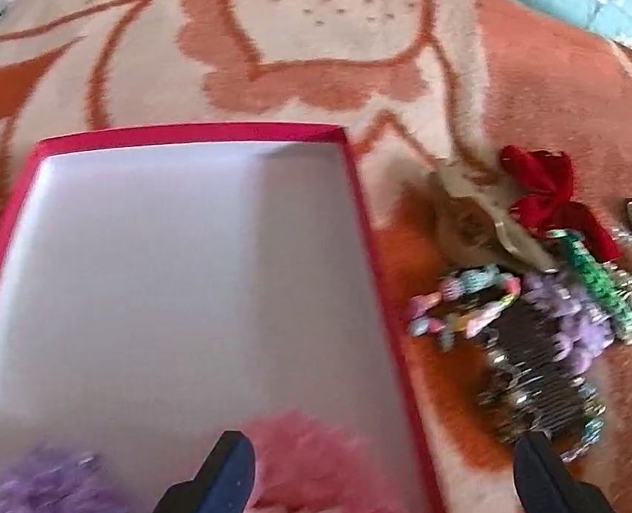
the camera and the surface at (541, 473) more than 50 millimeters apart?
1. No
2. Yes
2.
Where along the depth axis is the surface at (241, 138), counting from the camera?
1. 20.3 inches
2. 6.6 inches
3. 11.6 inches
3.
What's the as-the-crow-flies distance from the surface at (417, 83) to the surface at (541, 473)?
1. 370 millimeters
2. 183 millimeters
1.
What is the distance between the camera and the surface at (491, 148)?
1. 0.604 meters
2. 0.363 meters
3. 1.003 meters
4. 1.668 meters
2.
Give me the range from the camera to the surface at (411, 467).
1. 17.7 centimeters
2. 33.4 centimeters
1.
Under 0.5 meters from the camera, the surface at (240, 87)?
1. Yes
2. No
1.
